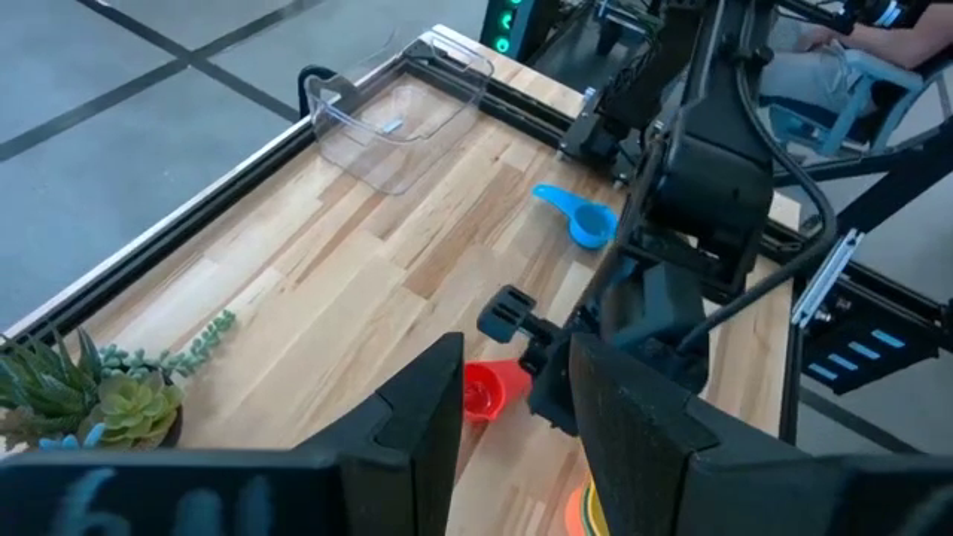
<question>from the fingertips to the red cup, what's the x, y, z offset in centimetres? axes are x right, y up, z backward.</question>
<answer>0.6, -9.6, -40.9</answer>
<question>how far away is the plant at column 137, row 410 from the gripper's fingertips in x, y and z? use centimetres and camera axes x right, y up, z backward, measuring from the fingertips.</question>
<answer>-28.2, -9.1, -27.0</answer>
